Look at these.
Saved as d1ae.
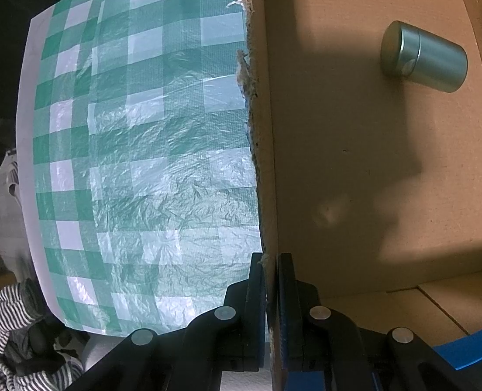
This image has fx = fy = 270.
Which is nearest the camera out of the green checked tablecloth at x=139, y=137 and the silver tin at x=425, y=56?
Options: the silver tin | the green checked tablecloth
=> the silver tin
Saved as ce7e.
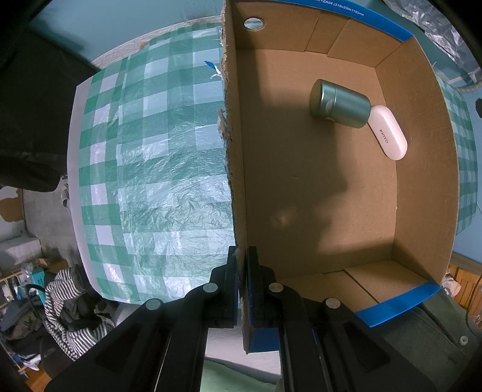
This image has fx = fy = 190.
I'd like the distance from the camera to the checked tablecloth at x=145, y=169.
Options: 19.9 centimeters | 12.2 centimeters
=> 19.9 centimeters
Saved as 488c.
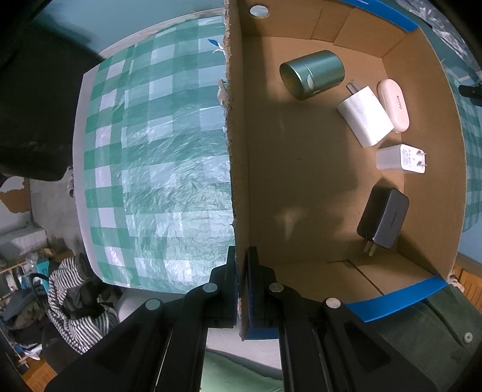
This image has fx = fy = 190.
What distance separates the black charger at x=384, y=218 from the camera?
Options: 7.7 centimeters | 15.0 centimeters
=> 15.0 centimeters
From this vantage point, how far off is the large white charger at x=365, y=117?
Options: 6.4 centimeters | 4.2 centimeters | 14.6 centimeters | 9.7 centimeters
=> 14.6 centimeters
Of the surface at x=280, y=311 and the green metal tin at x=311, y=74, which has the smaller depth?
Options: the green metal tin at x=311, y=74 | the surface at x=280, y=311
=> the surface at x=280, y=311
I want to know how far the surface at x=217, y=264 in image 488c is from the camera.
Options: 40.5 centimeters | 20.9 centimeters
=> 20.9 centimeters
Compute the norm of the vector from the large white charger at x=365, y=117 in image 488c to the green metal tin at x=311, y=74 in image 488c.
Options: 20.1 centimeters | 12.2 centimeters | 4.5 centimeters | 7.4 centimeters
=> 7.4 centimeters
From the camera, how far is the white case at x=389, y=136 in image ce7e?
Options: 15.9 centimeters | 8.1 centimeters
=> 15.9 centimeters
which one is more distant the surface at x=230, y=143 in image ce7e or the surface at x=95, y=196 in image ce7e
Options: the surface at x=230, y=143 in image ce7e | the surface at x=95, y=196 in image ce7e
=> the surface at x=95, y=196 in image ce7e
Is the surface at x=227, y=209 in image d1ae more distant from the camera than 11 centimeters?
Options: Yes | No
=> Yes
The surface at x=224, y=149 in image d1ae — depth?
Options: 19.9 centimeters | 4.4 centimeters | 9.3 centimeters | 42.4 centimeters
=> 19.9 centimeters
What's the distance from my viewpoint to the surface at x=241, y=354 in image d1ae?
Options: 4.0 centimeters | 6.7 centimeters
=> 6.7 centimeters
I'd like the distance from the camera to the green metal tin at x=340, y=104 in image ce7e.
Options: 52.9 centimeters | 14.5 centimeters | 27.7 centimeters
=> 14.5 centimeters
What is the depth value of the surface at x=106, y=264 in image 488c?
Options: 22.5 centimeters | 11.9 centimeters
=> 22.5 centimeters
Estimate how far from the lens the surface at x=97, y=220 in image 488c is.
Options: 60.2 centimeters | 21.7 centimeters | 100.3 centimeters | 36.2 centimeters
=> 21.7 centimeters
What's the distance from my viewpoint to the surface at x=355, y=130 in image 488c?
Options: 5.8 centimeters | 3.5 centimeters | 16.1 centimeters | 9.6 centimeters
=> 16.1 centimeters
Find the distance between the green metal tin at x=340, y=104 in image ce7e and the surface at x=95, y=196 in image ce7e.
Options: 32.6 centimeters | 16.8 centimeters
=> 32.6 centimeters
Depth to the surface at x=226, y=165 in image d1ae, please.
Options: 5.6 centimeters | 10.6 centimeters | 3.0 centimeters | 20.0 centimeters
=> 20.0 centimeters
